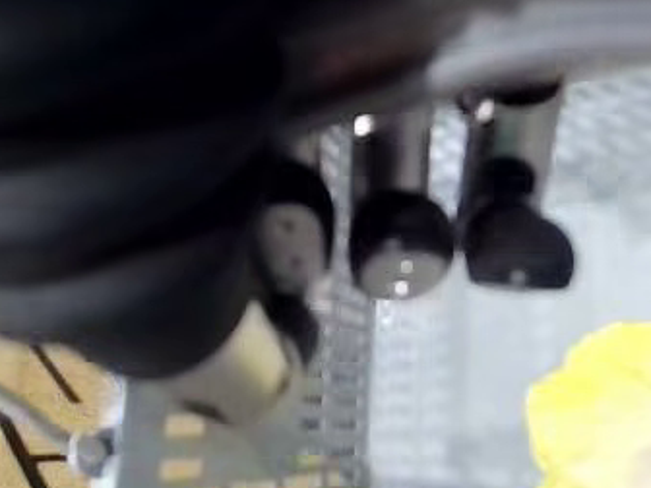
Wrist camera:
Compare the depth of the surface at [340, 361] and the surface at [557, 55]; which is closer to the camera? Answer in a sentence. I'd say the surface at [557, 55].
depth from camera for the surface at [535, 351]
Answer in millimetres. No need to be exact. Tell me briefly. Roughly 295 mm from the viewpoint.
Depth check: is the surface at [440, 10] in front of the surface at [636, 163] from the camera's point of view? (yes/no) yes
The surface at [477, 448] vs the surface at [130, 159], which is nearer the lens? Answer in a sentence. The surface at [130, 159] is closer.
